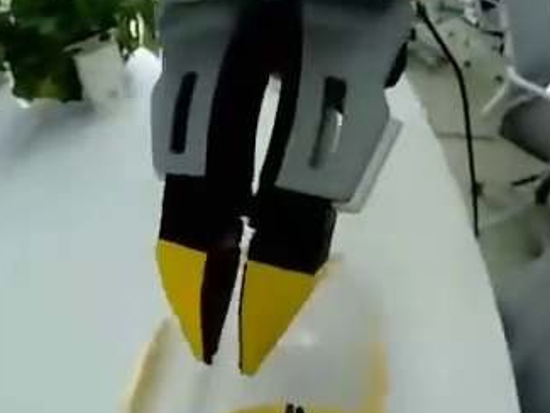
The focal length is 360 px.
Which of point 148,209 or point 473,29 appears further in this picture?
point 473,29

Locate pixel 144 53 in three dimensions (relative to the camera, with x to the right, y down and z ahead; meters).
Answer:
(-0.321, -0.378, 0.786)

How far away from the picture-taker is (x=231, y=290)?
132 millimetres

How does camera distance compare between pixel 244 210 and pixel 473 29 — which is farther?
pixel 473 29

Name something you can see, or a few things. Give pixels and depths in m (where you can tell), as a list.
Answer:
- potted plant [60, 31]: 0.426 m
- yellow latch [146, 373]: 0.219 m
- clear plastic food container [330, 344]

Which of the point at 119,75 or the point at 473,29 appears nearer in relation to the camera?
the point at 119,75

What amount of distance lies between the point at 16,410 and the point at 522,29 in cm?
137.0

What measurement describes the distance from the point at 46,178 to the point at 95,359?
302 millimetres

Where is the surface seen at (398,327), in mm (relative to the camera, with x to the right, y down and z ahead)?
(87, 85, 233)

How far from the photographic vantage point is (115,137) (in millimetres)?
471

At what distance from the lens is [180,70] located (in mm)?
110

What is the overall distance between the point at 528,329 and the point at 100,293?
0.347 m

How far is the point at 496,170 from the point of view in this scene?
5.101ft

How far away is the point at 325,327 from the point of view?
240 mm

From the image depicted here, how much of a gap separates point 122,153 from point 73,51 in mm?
219

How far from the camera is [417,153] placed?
0.388m

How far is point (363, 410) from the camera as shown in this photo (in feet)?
0.628

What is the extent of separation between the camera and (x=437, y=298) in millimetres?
247
